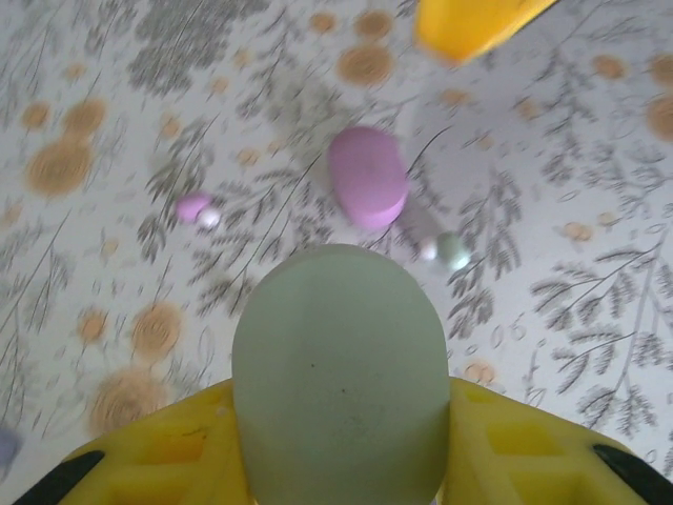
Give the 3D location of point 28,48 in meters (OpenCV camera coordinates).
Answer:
(-0.247, -0.162, 0.323)

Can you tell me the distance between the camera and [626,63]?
0.271 meters

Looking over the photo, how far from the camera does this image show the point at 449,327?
213 millimetres

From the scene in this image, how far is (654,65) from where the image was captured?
10.58 inches

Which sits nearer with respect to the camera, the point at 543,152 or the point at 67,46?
the point at 543,152

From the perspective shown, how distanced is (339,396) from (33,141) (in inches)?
12.62

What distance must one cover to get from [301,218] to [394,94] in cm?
11.0

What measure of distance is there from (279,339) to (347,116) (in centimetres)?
22.7

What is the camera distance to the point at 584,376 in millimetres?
198

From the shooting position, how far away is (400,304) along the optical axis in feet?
0.245

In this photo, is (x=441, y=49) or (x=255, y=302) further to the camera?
(x=441, y=49)

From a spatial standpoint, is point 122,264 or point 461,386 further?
point 122,264

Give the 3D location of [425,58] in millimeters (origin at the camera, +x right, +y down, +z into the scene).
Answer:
(60, -137, 287)

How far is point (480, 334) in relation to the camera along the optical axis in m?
0.210

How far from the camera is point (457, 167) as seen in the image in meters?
0.250

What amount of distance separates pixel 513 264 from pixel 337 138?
0.121 metres

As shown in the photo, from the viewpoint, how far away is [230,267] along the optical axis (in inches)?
9.28
